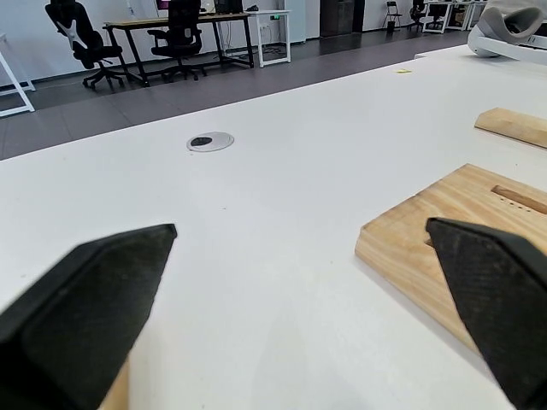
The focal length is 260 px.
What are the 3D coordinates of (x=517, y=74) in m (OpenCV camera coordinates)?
(0.546, -0.344, 0.608)

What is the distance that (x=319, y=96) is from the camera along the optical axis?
0.51m

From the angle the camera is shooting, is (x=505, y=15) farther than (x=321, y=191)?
Yes

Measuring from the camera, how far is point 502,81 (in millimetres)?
571

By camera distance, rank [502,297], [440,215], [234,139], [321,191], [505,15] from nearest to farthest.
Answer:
[502,297], [440,215], [321,191], [234,139], [505,15]

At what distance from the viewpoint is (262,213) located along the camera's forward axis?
0.795 feet

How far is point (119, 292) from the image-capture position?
6.6cm

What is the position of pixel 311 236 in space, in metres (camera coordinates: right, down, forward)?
(0.019, 0.015, 0.217)

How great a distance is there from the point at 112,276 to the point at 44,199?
11.50 inches

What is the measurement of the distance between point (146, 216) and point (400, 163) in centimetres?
28.3

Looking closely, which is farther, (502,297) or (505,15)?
(505,15)

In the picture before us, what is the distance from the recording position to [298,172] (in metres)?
0.30

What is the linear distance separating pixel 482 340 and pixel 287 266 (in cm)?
13.4

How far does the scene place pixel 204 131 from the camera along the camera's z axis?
0.39 meters

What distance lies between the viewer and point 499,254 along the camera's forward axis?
64mm

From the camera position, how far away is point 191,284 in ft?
0.60

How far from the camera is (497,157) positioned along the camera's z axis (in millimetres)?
313

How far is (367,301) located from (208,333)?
10.2 cm

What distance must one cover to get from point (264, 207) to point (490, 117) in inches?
13.60

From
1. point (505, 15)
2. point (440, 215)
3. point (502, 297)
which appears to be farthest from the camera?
point (505, 15)

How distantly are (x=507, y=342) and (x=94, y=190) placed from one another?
0.34 meters

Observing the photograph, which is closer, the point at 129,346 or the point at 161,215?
the point at 129,346

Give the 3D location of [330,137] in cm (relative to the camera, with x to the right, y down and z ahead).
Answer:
(5.9, -11.4, 36.9)
